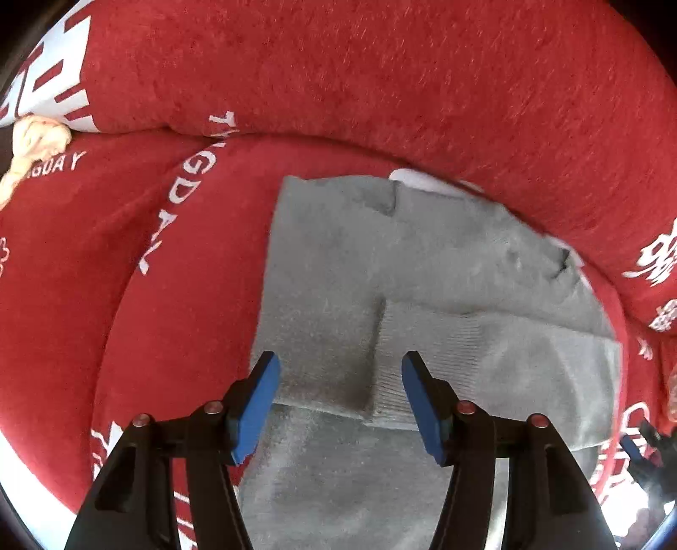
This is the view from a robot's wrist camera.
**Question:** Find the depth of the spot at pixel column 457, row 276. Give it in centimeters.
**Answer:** The spot at pixel column 457, row 276 is at a depth of 18.4 centimeters.

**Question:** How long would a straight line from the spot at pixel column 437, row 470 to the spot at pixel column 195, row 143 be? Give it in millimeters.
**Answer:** A straight line from the spot at pixel column 437, row 470 to the spot at pixel column 195, row 143 would be 375 millimeters long.

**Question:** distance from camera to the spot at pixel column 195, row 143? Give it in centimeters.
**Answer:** The z-distance from the camera to the spot at pixel column 195, row 143 is 22.3 centimeters.

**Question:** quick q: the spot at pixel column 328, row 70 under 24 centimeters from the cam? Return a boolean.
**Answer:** true

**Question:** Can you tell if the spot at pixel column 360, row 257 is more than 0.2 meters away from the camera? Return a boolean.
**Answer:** false

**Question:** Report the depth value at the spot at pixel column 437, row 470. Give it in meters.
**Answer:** From where the picture was taken, the spot at pixel column 437, row 470 is about 0.139 meters away.

